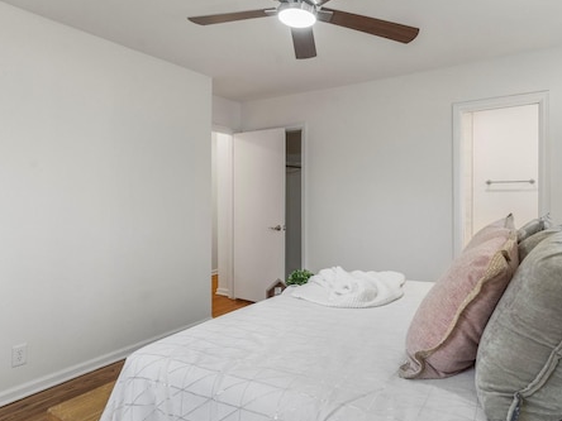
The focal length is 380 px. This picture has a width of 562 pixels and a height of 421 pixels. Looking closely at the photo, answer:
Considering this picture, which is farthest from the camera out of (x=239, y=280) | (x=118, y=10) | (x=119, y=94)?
(x=239, y=280)

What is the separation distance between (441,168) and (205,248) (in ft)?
7.93

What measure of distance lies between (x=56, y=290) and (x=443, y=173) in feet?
10.8

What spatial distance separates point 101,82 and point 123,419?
8.29ft

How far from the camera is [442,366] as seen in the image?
3.74ft

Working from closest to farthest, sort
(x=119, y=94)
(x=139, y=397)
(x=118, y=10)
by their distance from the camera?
(x=139, y=397), (x=118, y=10), (x=119, y=94)

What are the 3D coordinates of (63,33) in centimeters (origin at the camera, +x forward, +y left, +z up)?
(281, 152, 125)

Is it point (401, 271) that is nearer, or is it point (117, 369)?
point (117, 369)

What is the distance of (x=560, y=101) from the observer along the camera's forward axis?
2.96 m

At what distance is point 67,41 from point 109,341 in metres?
2.26

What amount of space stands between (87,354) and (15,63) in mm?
2072

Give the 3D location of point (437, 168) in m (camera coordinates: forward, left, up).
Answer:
(3.54, -1.49, 0.40)

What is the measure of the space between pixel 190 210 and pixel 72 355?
59.0 inches

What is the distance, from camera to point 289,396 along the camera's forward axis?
1108 millimetres

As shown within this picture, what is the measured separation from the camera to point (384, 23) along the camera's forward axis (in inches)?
78.7

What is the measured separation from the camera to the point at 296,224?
5.54 meters

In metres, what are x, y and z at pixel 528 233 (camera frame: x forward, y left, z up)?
(1.57, -1.05, -0.10)

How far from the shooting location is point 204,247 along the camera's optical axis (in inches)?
154

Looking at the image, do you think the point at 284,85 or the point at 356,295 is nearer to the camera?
the point at 356,295

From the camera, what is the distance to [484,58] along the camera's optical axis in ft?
10.6

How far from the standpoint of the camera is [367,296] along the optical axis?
2.03m

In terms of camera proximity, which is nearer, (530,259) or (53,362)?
(530,259)

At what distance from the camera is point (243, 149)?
4744 millimetres
